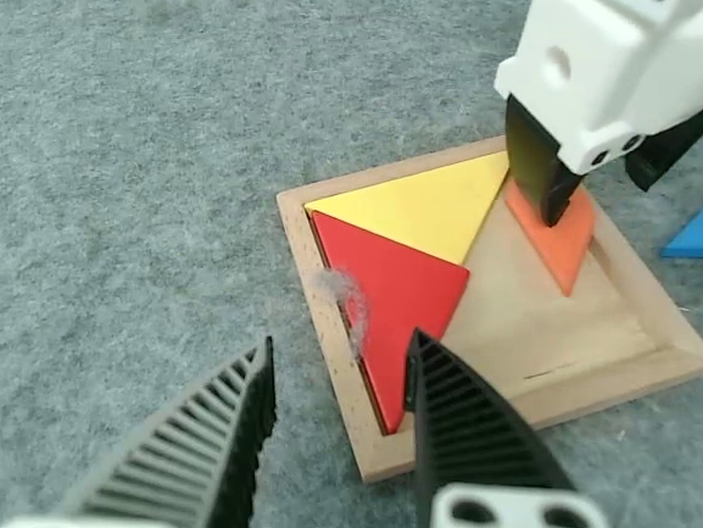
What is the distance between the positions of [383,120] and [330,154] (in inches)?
1.31

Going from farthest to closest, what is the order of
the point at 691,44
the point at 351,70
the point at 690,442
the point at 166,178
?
the point at 351,70
the point at 166,178
the point at 690,442
the point at 691,44

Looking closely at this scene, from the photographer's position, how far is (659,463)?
175mm

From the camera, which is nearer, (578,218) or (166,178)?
(578,218)

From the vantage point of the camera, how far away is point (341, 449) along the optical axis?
182mm

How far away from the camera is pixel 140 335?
0.688 feet

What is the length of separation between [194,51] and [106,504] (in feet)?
0.926

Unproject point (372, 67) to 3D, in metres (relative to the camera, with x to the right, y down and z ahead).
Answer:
(0.011, -0.104, 0.291)

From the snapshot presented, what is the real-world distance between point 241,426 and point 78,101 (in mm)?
258

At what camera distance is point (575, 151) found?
146 millimetres

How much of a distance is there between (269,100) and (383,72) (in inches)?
2.41

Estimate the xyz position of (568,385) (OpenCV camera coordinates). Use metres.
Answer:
(0.072, 0.041, 0.186)

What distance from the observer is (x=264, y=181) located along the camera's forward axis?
251mm

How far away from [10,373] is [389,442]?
5.65 inches

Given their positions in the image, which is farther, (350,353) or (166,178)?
(166,178)

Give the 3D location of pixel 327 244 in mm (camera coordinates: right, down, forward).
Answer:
(-10, -8, 217)

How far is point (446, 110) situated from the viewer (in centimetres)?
27.0

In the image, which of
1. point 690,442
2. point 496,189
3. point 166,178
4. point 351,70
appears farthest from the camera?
point 351,70

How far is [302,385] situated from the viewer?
0.195 m

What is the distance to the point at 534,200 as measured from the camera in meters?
0.187

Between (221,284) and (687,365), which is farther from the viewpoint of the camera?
(221,284)

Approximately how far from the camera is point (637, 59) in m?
0.123
